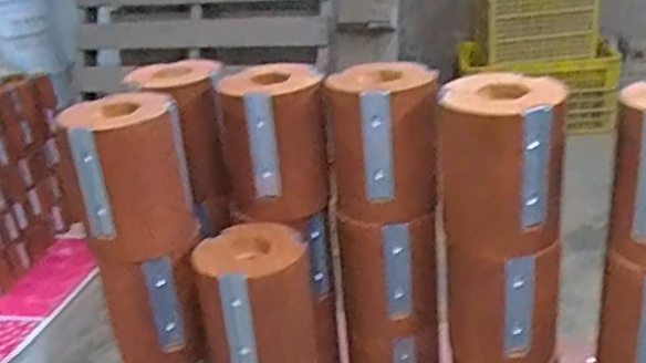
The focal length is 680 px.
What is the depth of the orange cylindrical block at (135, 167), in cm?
48.3
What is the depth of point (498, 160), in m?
0.415
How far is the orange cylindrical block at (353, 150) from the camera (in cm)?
50.2
